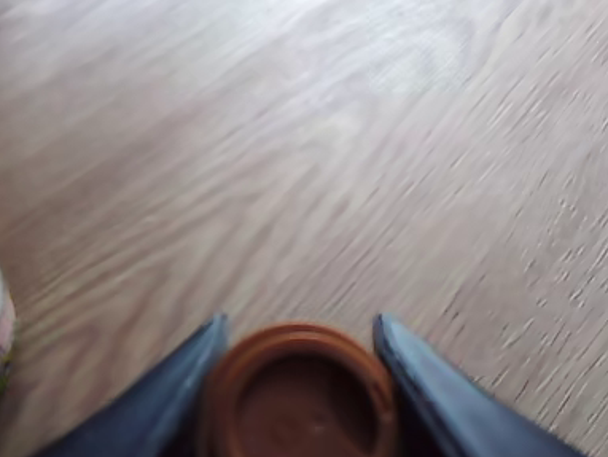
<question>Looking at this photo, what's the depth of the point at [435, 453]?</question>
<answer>It's 9.4 centimetres away.</answer>
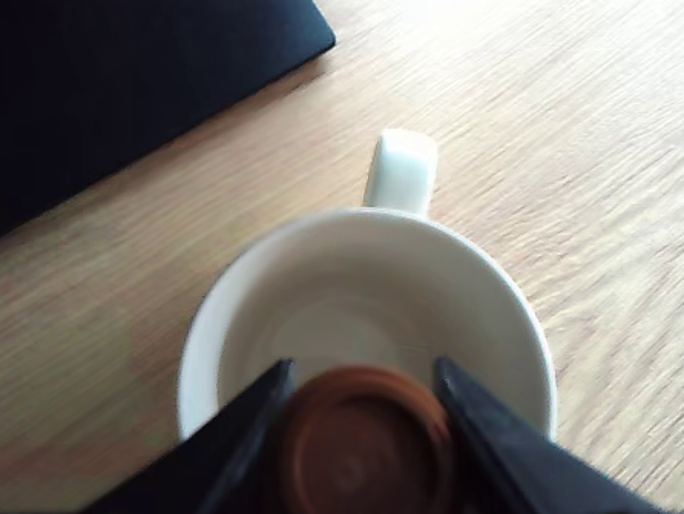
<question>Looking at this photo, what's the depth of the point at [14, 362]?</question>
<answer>It's 22.3 centimetres away.</answer>
